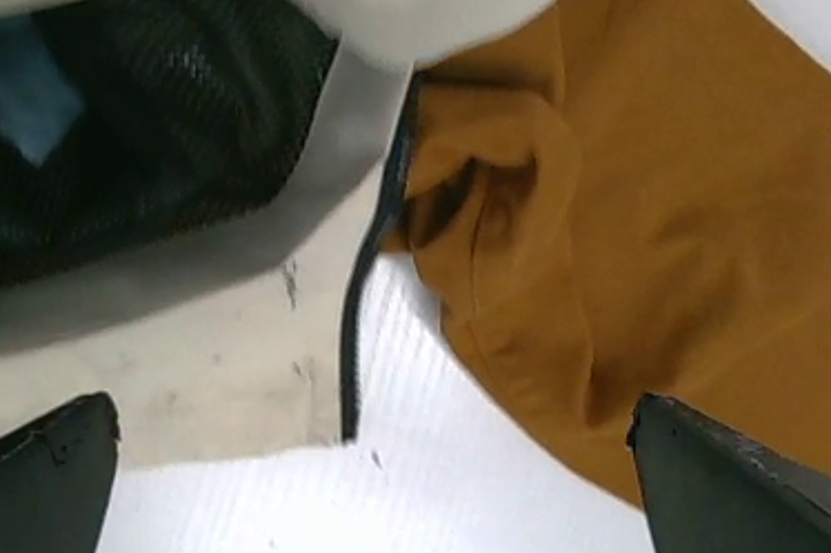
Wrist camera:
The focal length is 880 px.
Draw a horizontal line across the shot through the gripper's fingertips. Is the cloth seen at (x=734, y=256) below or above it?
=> The cloth seen at (x=734, y=256) appears above the gripper's fingertips in the shot.
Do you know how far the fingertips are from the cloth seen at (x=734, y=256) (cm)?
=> My estimate: 23.3 cm.
